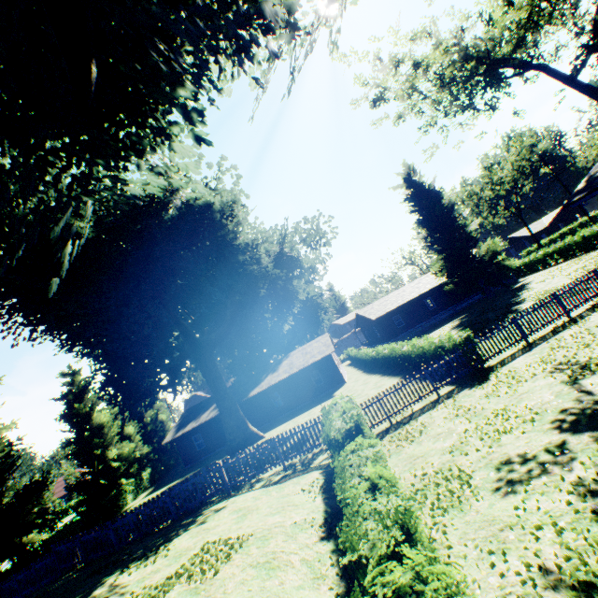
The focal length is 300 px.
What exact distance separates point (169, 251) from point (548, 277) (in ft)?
110

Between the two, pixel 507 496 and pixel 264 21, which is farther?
pixel 507 496

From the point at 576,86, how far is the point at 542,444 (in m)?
20.0

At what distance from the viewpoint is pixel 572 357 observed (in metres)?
10.1

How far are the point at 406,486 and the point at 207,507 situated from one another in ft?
26.9

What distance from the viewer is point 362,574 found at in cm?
402

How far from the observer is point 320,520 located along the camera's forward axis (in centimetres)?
787

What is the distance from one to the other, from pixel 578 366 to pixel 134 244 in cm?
2416

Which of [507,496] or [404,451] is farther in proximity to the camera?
[404,451]

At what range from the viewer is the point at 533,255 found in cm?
3753

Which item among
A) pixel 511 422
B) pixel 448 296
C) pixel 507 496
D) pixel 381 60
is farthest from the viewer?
pixel 448 296

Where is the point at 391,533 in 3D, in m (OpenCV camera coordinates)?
(1.22, 3.08, 3.92)

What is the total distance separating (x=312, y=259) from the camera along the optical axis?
29016 millimetres

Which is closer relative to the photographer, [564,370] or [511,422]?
[511,422]

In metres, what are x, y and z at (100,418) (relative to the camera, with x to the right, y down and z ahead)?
(-22.25, 13.35, 33.50)

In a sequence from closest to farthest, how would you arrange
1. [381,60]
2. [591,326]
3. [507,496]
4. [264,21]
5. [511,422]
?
[264,21], [507,496], [511,422], [591,326], [381,60]

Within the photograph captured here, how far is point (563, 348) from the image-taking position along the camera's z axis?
1129 centimetres

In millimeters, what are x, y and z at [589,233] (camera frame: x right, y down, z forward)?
(29504, -6699, 30406)

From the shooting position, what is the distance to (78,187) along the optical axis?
5691 millimetres

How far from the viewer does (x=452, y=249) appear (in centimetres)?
3712

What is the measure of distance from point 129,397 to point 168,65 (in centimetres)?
2754

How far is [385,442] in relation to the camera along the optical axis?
11.6m

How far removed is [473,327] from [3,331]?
30.5 m
